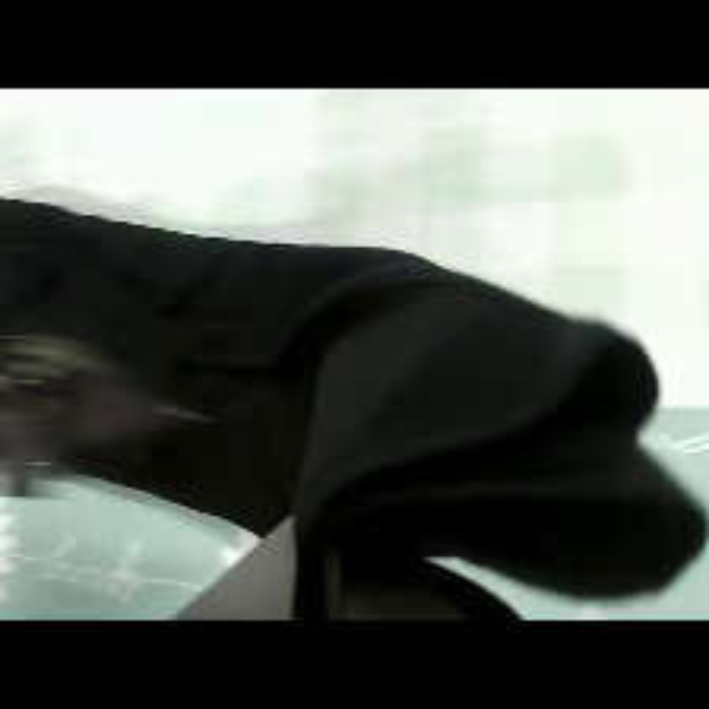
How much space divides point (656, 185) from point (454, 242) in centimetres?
11.4

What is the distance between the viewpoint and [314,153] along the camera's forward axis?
1.626ft

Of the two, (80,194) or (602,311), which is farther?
(80,194)

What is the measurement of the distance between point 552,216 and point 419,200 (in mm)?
83

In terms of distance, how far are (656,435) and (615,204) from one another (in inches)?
5.16

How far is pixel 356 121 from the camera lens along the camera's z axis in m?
0.482

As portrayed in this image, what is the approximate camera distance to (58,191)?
597mm

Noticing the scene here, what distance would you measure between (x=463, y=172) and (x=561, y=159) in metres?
0.058

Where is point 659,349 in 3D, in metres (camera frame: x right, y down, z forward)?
(0.190, -0.024, 0.393)

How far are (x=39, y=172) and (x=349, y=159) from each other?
0.282m

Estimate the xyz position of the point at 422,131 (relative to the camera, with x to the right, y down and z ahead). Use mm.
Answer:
(73, -167, 461)

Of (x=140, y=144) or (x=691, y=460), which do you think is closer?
(x=691, y=460)

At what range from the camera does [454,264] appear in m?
0.449

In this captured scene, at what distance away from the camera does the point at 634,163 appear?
1.329 ft

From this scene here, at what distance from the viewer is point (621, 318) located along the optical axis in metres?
0.403

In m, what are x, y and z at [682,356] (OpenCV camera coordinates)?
(0.199, -0.020, 0.388)

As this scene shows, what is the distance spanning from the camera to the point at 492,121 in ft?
1.446

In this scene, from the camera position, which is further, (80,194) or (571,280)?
(80,194)

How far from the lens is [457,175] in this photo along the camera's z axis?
0.451 meters

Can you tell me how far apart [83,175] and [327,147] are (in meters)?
0.216

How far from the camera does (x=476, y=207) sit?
445 millimetres
